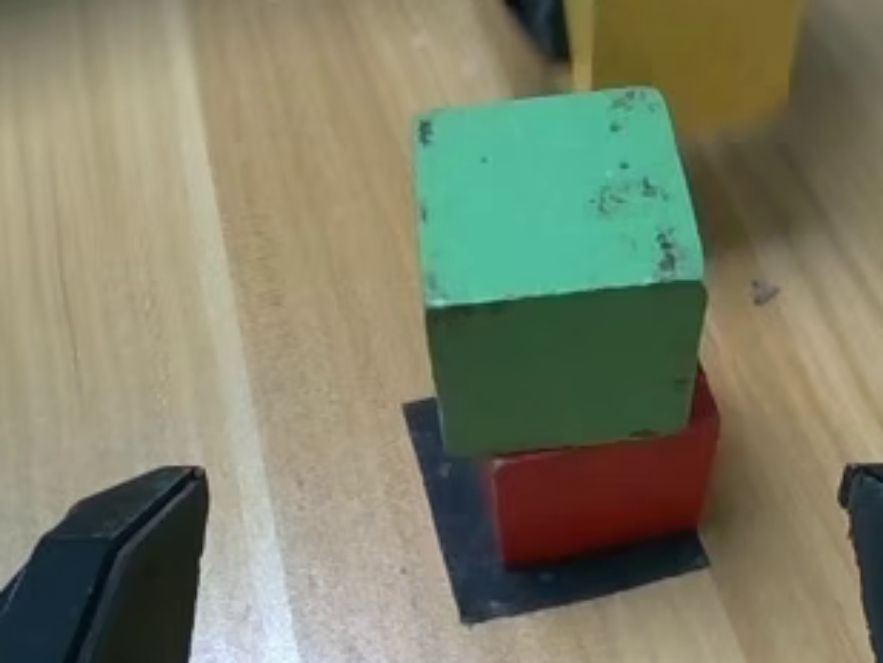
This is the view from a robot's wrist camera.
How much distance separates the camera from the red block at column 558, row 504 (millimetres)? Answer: 200 mm.
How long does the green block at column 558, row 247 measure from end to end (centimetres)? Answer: I'd put the green block at column 558, row 247 at 5.4 cm.
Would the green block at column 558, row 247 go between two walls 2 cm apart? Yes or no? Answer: No.
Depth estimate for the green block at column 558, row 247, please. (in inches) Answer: Somewhere near 6.3 in.
